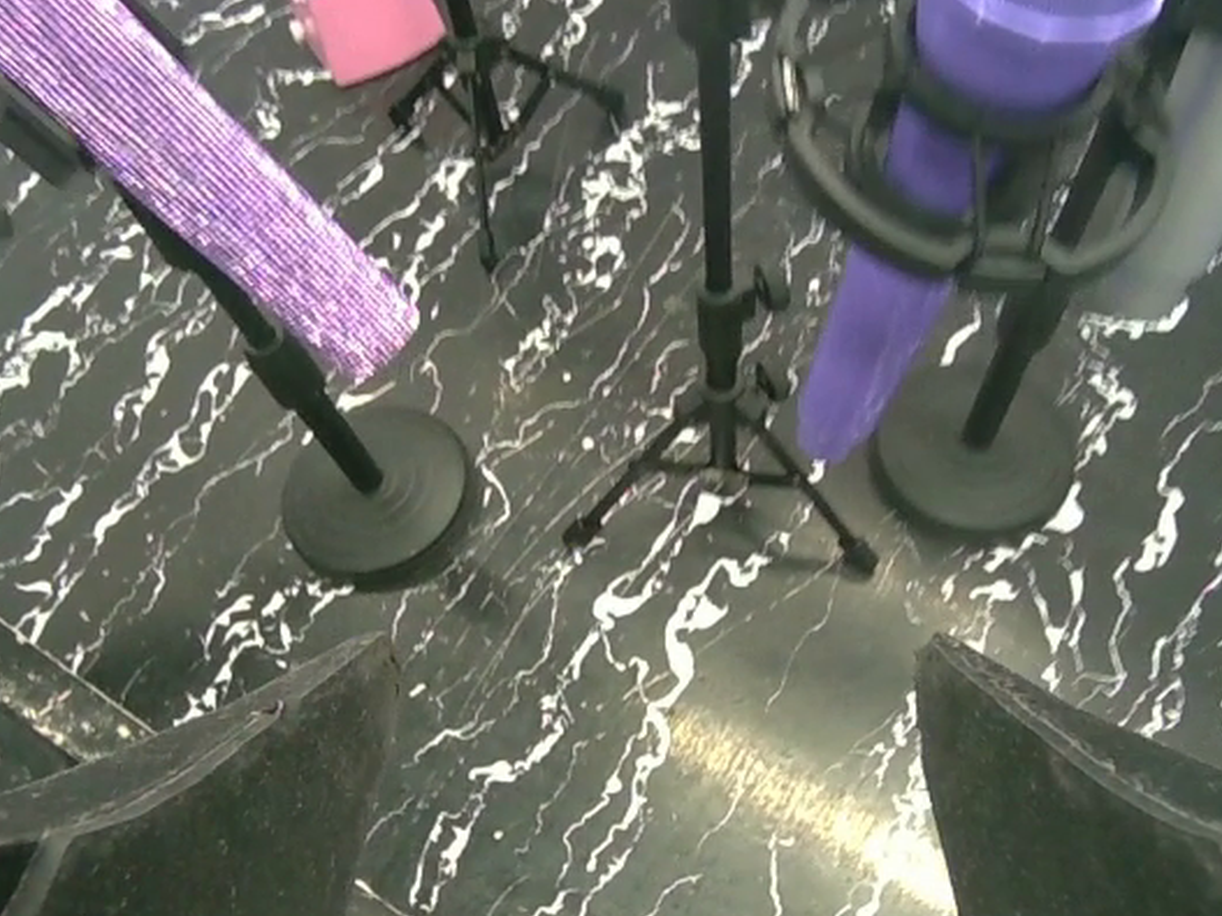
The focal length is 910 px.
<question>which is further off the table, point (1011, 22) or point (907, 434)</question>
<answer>Point (1011, 22) is higher.</answer>
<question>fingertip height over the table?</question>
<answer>I'd estimate 307 mm.</answer>
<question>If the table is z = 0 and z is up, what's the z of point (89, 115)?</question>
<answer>It's 284 mm up.</answer>
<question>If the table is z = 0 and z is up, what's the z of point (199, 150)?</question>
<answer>It's 266 mm up.</answer>
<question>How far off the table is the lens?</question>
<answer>The camera is at 450 mm.</answer>
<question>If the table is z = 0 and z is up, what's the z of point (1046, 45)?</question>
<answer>Its height is 325 mm.</answer>
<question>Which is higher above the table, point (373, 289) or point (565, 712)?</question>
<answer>Point (373, 289) is higher.</answer>
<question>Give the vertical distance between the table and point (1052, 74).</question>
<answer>It's 318 mm up.</answer>
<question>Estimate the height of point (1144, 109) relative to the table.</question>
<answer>Its height is 288 mm.</answer>
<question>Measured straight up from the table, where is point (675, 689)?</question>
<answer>It's 0 mm up.</answer>
